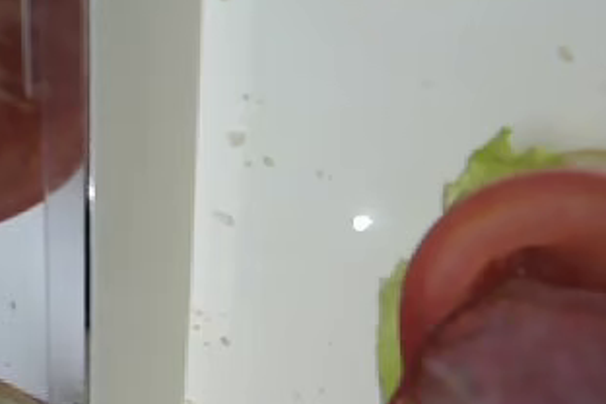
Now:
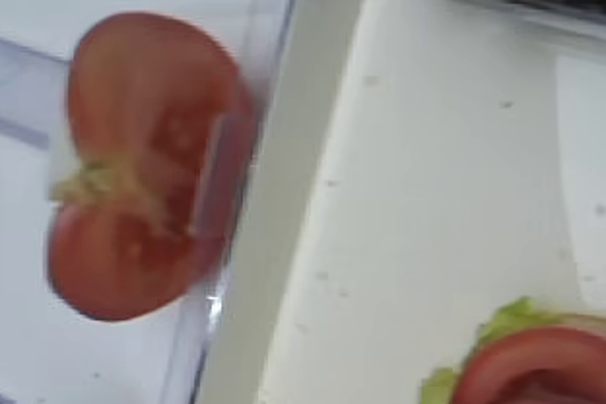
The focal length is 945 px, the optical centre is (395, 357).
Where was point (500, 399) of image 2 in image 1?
[470, 303]
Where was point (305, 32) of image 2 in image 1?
out of view
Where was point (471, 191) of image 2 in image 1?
out of view
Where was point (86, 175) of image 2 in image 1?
out of view
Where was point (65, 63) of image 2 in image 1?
out of view
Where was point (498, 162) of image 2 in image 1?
out of view
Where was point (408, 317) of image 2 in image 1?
[359, 184]
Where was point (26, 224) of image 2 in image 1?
out of view
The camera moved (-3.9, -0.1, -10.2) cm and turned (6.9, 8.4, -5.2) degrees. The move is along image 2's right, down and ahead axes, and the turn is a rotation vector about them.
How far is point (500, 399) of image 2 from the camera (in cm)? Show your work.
Match in image 1: (470, 303)
Lens distortion: small
Without the rotation = (470, 303) rotated by (-6.9, -8.4, 5.2) degrees = (331, 418)
Parallax in x = 331 - 500 = -169 px
Pixels from centre = 331 - 395 = -64 px
Depth = (focal length * move right - pixels from centre * move ahead) / parallax = (945 * (-3.9) - (-64) * (-10.2)) / (-169) = (-3685.5 - 652.8) / (-169) = -4338.3 / (-169) = 25.7 cm
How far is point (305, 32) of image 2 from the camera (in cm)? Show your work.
Match in image 1: out of view, so can't triangulate
Estimated depth ~ 28.8 cm
